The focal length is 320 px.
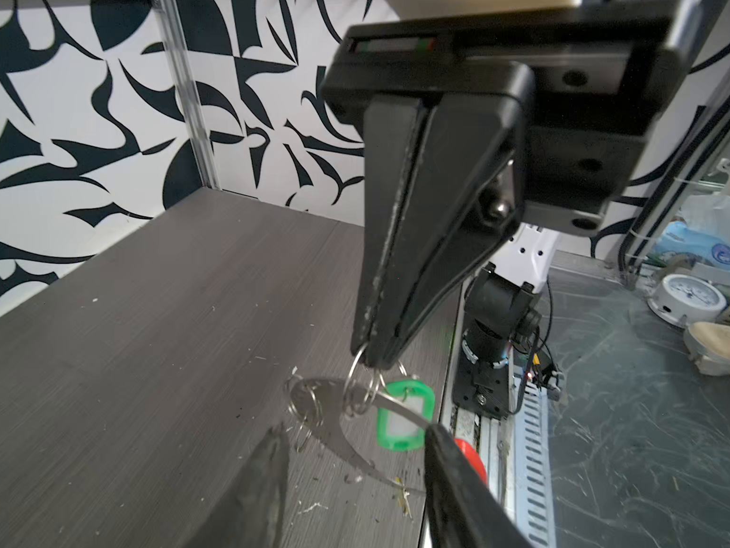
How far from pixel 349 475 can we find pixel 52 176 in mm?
701

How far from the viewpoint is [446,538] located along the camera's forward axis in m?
0.080

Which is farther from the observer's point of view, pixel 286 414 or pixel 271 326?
pixel 271 326

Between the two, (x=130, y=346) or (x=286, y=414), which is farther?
(x=130, y=346)

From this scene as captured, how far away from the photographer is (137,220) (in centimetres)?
72.8

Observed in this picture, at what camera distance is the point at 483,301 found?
400 mm

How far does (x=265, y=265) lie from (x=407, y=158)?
575mm

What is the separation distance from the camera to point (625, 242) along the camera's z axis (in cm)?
63.2

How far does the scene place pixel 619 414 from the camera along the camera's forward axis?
437 millimetres

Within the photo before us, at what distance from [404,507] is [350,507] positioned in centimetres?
5.8

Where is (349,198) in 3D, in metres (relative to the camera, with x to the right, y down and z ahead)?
(-0.040, -0.180, 0.793)

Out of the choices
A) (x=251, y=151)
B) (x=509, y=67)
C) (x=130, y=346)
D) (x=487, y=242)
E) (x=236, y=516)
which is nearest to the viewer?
(x=236, y=516)

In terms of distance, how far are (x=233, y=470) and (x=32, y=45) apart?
69.7cm

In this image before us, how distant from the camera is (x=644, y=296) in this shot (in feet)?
1.977

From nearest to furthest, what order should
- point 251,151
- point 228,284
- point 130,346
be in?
point 130,346 < point 228,284 < point 251,151

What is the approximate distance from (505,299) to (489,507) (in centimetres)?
35.3

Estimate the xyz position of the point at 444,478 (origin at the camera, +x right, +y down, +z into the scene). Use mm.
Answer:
(18, 45, 76)

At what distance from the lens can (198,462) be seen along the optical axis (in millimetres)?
372

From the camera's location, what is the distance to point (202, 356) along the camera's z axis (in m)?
0.473

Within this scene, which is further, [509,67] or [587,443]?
[587,443]

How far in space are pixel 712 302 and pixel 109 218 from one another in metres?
1.136

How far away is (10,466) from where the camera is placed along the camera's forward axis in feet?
1.171

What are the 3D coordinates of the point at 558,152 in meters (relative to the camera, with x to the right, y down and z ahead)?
(0.060, -0.036, 0.101)
